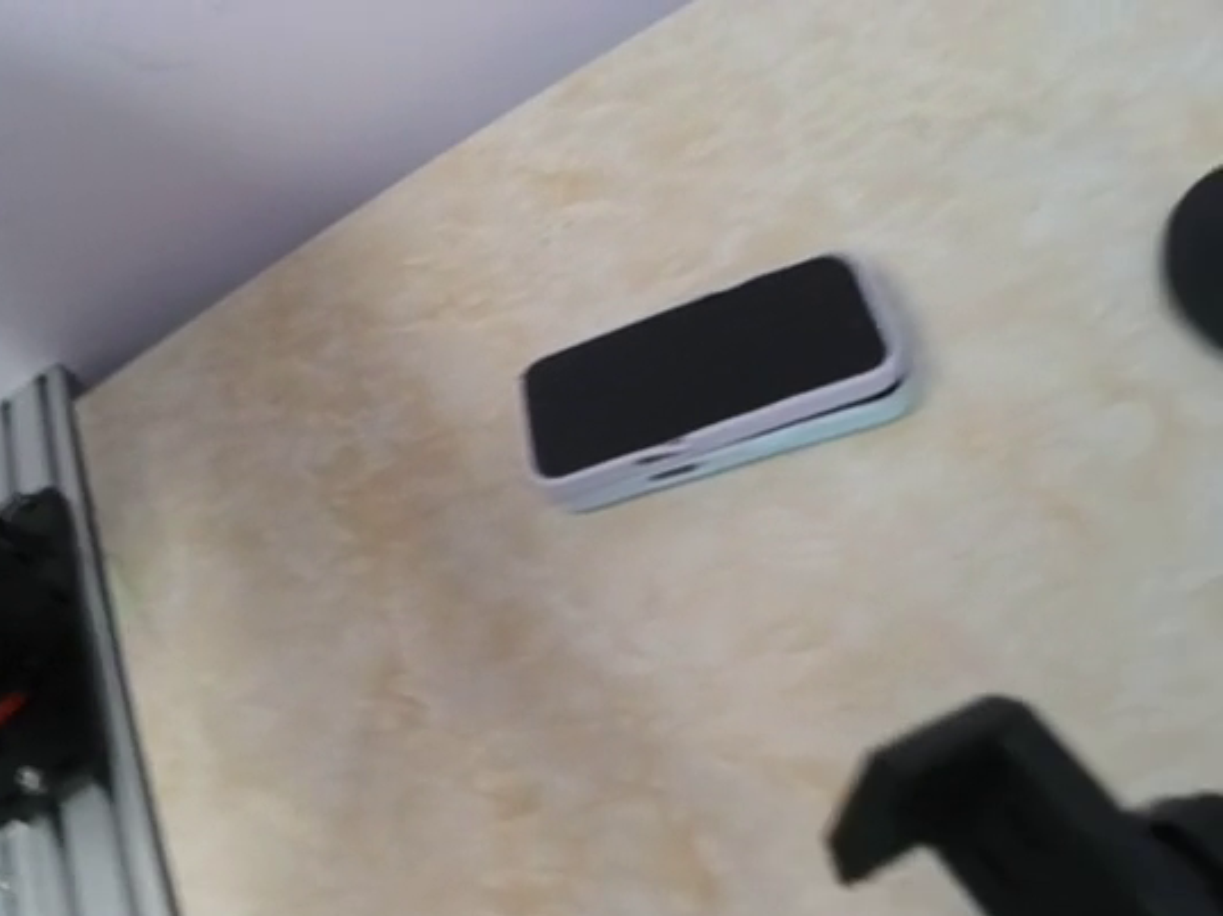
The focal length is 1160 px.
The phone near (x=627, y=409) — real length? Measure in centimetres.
I'd put the phone near (x=627, y=409) at 15.1 centimetres.
